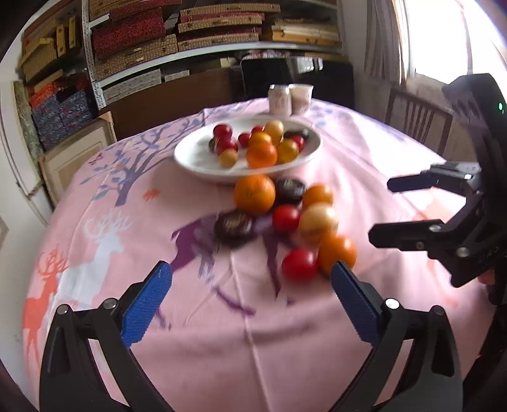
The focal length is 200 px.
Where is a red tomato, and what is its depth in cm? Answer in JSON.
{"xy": [300, 263], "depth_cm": 15.4}
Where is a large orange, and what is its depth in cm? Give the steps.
Position in the image: (254, 192)
Opposite edges: (234, 194), (275, 194)
Size in the image = 275 - 234 = 41 px
Actual size ≈ 4.5 cm
Distance from the camera = focal length * actual size / size in the image = 200 * 4.5 / 41 = 22.0 cm
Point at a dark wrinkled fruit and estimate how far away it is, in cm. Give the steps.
Position in the image: (233, 228)
Opposite edges: (214, 234), (253, 223)
Size in the image = sqrt((253 - 214)^2 + (234 - 223)^2) = 41 px
Actual size ≈ 4.1 cm
Distance from the camera = focal length * actual size / size in the image = 200 * 4.1 / 41 = 20.0 cm
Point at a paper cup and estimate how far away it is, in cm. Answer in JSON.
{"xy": [300, 92], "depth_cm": 46.0}
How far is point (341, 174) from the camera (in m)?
0.276
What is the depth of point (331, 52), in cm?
113.0
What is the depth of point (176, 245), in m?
0.206
